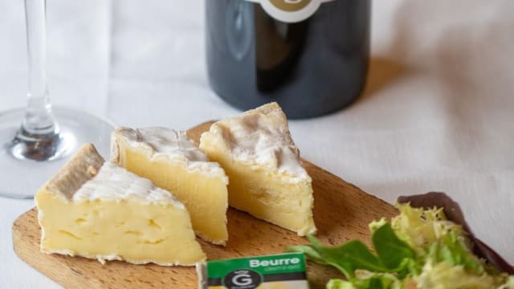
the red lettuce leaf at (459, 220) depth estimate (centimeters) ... 67
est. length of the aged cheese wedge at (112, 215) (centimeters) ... 7
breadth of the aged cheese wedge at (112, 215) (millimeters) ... 37
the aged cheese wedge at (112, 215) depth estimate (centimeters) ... 69
